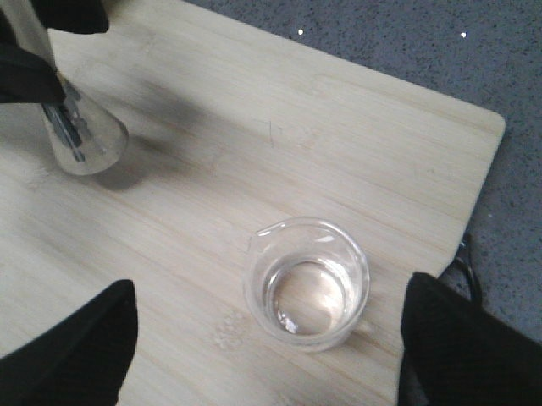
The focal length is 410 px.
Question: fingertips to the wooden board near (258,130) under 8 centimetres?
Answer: No

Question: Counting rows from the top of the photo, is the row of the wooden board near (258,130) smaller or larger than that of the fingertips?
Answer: Smaller

